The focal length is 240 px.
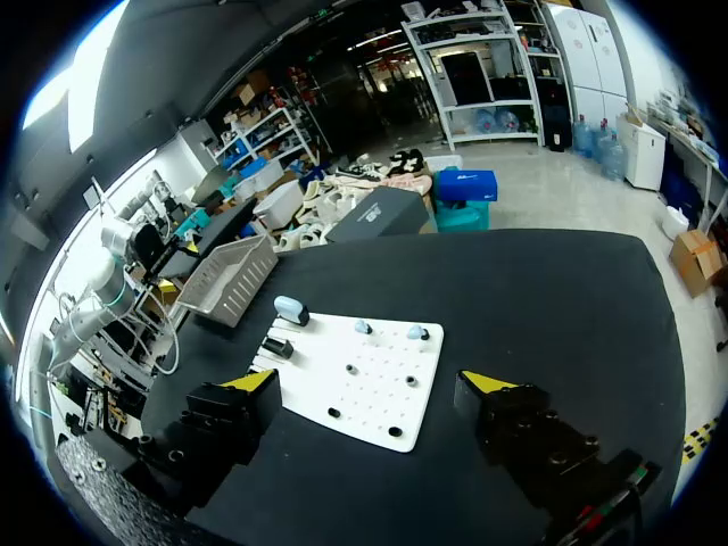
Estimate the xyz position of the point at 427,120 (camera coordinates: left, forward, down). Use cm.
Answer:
(-94.4, 314.6, -269.6)

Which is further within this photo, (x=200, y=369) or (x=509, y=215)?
(x=509, y=215)

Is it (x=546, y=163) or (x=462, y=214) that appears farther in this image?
(x=546, y=163)

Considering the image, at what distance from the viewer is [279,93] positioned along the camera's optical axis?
2.37 m

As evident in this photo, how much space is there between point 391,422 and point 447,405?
0.06 m

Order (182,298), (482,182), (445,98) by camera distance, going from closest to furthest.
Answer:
1. (182,298)
2. (482,182)
3. (445,98)

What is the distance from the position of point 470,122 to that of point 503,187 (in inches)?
52.00

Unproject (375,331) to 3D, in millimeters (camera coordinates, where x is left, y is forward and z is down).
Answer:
(-9, 319, 62)

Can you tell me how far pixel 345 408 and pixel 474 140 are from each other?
338.5 centimetres

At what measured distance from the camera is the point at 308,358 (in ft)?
1.09

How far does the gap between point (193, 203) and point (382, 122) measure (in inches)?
142.25

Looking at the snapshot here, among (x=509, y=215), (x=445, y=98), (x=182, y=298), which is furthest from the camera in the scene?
(x=445, y=98)

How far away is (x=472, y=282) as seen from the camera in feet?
1.04

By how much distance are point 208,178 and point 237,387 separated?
445.3 centimetres

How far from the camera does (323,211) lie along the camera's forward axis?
3.322 feet

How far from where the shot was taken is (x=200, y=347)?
19.41 inches

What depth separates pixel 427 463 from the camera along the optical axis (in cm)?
18.9

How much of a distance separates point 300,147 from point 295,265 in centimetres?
332.1

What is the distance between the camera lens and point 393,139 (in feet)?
11.68

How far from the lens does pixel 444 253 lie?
37.6cm

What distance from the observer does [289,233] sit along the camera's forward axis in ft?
3.51

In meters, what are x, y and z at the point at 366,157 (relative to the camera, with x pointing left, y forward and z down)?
(0.013, 1.296, -0.770)
